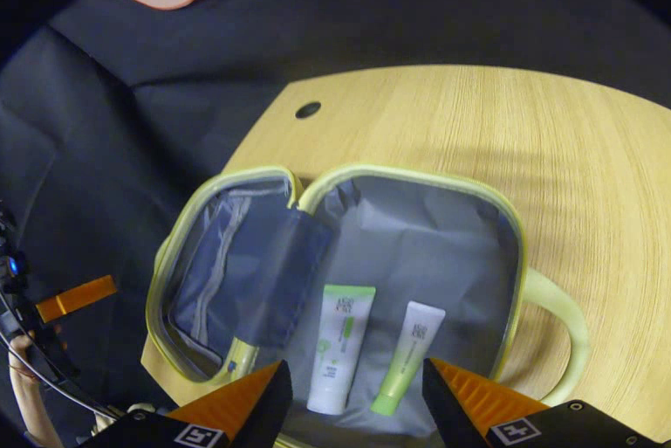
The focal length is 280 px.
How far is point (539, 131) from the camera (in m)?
0.280
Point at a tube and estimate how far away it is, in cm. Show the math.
Location: (348, 301)
Opposite edges: (316, 345), (359, 351)
Size in pixels = √((359 − 316)² + (351 − 345)²) = 43 px
Physical size ≈ 4.1 cm
Depth = focal length × physical size ÷ size in pixels = 280 × 4.1 ÷ 43 = 26.7 cm
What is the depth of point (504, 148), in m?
0.297
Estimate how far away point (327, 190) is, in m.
0.302
